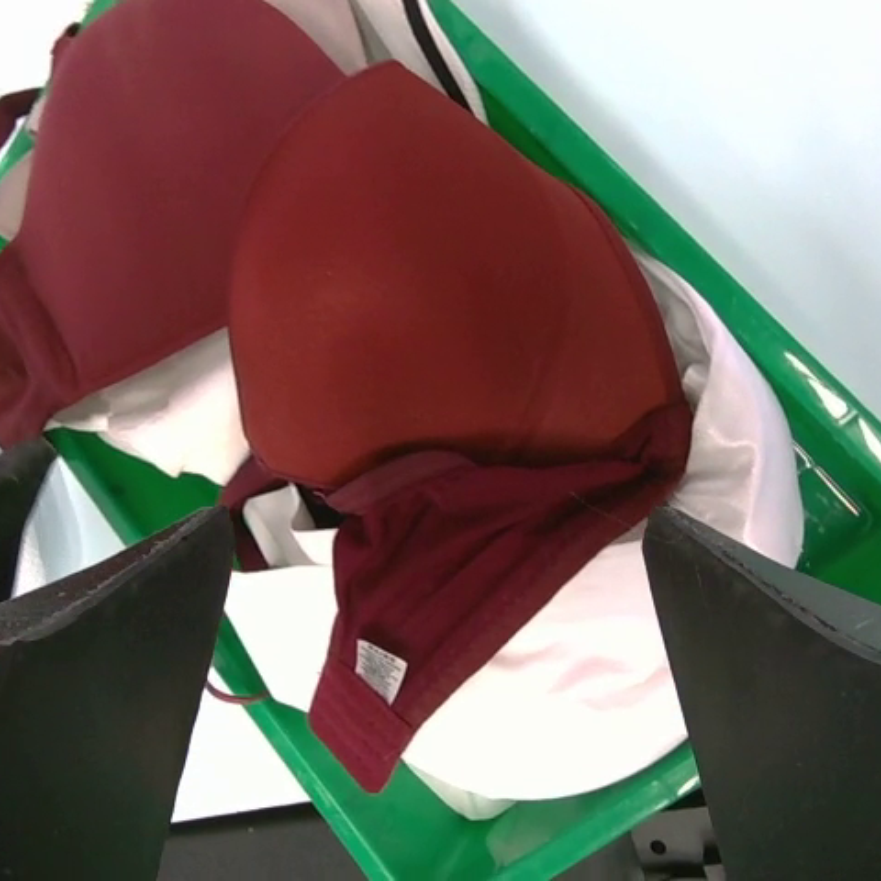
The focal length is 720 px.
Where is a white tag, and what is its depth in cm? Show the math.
Location: (384, 670)
Edges: (356, 662), (401, 684)
Size in the image = sqrt((401 - 356)^2 + (684 - 662)^2) = 50 px
Real size ≈ 1.6 cm
Distance = focal length * real size / size in the image = 720 * 1.6 / 50 = 23.0 cm
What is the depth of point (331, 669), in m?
0.236
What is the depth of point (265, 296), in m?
0.210
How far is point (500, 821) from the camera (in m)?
0.299
